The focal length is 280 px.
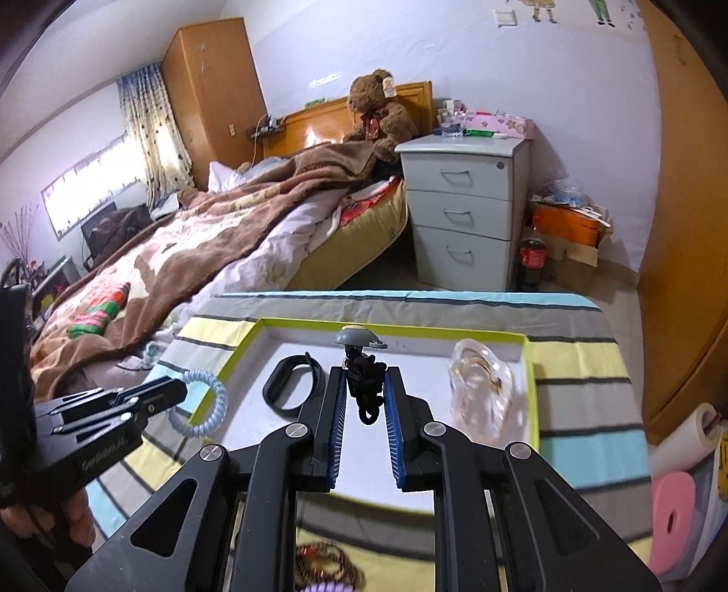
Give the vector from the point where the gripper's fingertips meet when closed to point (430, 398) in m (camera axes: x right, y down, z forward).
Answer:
(0.057, 0.042, 0.096)

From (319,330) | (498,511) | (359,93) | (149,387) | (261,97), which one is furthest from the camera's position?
(261,97)

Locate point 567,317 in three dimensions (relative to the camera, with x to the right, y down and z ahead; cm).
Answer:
(23.0, 1.3, 25.3)

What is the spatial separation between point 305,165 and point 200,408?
1.093 metres

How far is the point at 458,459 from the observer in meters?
0.065

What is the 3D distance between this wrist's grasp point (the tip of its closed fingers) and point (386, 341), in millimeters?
140

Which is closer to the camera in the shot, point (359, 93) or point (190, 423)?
point (190, 423)

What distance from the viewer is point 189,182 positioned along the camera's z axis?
2136 millimetres

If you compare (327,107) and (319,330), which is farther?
(327,107)

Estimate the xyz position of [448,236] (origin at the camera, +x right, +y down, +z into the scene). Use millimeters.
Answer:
(315, -253, 961)

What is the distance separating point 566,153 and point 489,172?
53.2cm

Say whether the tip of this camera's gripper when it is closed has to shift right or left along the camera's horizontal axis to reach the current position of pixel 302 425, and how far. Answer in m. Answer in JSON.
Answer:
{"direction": "left", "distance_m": 0.020}

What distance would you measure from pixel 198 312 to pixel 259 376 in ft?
0.735

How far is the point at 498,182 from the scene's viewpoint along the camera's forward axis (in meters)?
0.715

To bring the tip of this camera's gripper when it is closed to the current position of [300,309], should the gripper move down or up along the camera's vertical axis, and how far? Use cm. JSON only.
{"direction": "up", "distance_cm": 3.2}

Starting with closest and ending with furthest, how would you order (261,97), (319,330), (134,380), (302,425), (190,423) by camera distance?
1. (302,425)
2. (190,423)
3. (319,330)
4. (134,380)
5. (261,97)

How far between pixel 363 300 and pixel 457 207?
692mm

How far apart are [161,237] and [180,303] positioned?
0.856 m

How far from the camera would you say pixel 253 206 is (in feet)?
3.558

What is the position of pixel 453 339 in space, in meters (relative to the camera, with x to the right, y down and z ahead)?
(0.082, 0.030, 0.243)

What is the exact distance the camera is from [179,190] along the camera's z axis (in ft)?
6.713

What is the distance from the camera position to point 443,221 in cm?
93.4

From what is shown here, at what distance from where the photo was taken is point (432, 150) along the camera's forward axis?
0.776 metres

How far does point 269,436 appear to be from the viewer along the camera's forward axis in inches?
2.93

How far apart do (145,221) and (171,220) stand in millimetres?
673

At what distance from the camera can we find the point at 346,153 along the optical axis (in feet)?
3.360

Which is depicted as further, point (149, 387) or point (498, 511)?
point (149, 387)
